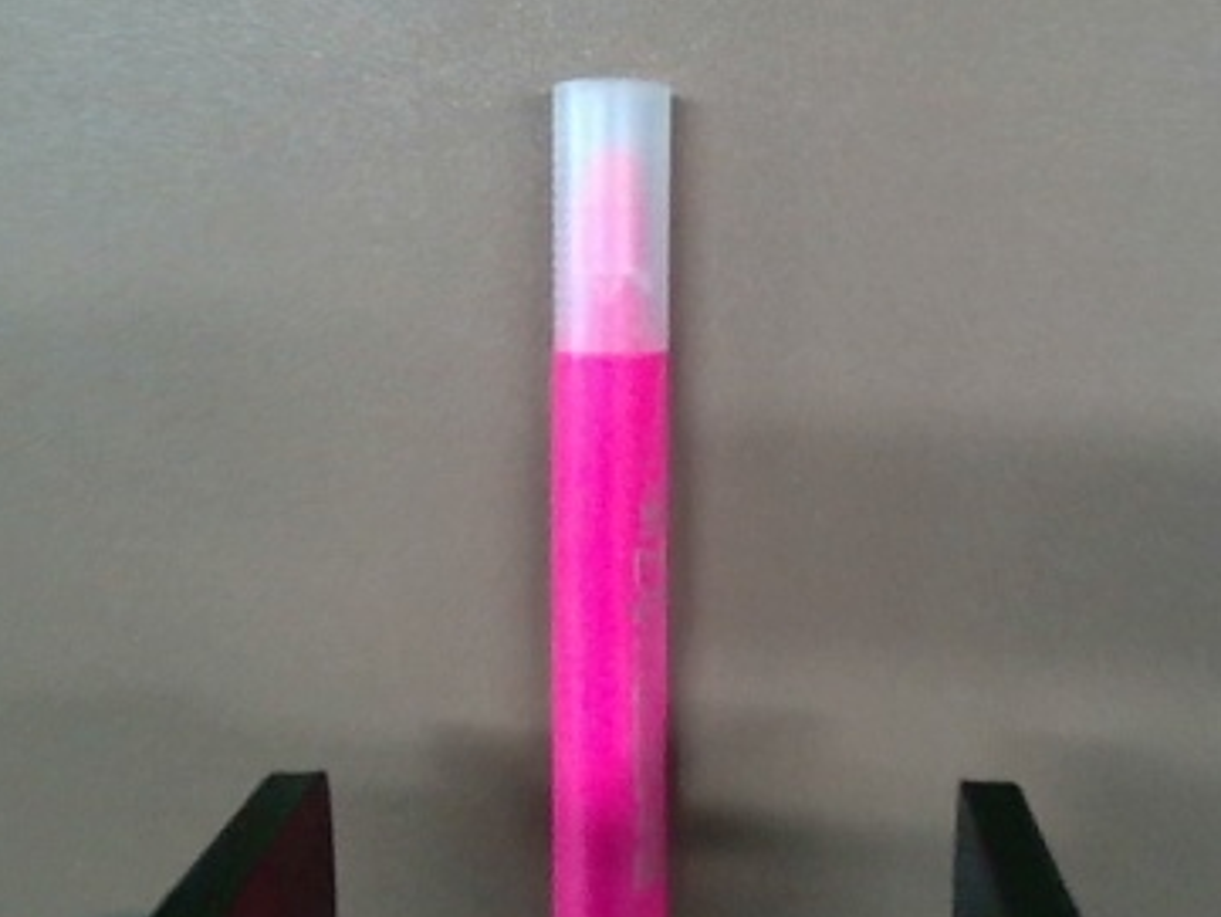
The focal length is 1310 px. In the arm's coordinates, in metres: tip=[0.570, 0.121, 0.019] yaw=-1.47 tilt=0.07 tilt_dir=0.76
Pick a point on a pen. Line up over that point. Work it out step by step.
Pen: at (613, 593)
Where the gripper would land: (665, 792)
Error right in the picture ≈ -0.006 m
Error up in the picture ≈ 0.029 m
Picture right, in the arm's axes = (cos(yaw), sin(yaw)) = (cos(-1.47), sin(-1.47)) = (0.101, -0.995)
Picture up, in the arm's axes = (-sin(yaw), cos(yaw)) = (0.995, 0.101)
Move = error right × picture right + error up × picture up = -0.006 × (0.101, -0.995) + 0.029 × (0.995, 0.101) = (0.028, 0.009) m
Target = tip + move = (0.570, 0.121) + (0.028, 0.009) = (0.598, 0.130) m
Distance to move = √(0.028² + 0.009²) = 0.029 m
Lined up to begin with (within 0.02 m)? 0.029 ≥ 0.02, so no
